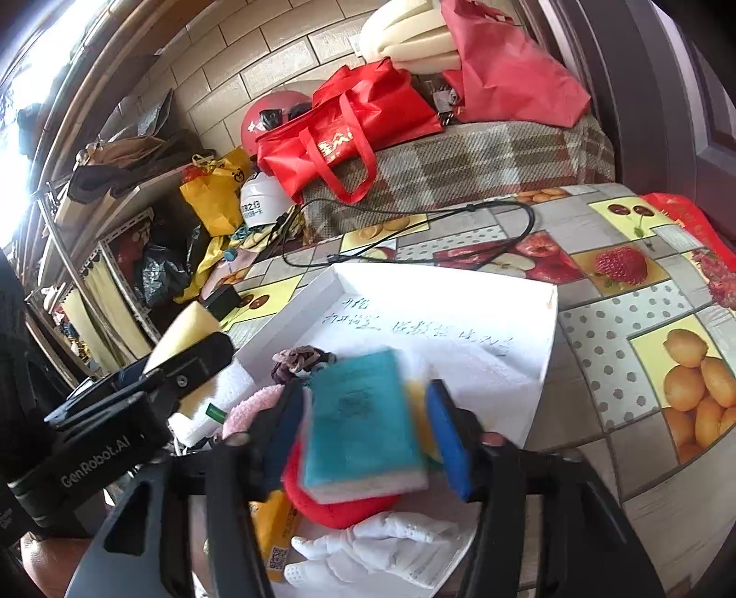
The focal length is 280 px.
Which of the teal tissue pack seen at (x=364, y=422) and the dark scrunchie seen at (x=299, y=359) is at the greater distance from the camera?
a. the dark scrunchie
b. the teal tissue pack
a
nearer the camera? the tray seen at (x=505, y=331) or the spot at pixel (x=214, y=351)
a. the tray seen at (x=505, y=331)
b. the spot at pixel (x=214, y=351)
b
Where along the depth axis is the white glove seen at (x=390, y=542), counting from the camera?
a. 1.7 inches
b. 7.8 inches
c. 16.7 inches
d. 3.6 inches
d
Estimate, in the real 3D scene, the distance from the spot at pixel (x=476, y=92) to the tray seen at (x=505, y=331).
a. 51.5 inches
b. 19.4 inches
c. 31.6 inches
b
